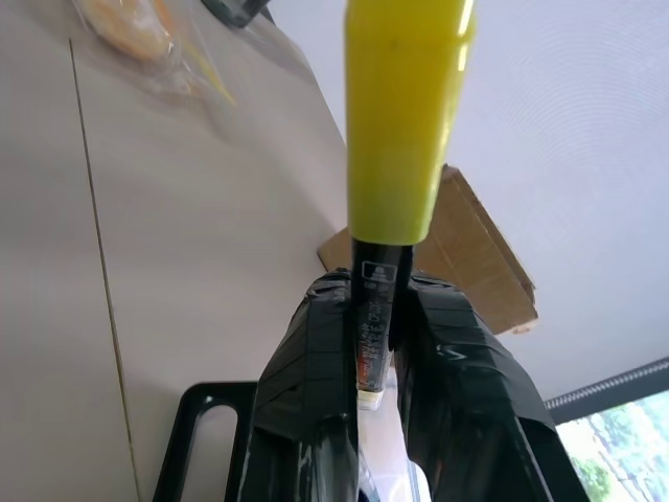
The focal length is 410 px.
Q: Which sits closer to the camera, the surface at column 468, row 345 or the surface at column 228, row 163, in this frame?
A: The surface at column 468, row 345.
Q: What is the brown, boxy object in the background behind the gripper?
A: It looks like a cardboard box.
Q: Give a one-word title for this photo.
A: Grasp
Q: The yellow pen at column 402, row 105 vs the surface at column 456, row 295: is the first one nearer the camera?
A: Yes.
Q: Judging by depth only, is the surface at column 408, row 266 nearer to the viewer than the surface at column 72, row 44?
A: Yes.
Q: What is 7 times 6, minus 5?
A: Thirty-seven
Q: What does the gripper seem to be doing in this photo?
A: Holding up a marker
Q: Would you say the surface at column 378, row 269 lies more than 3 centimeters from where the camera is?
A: Yes.
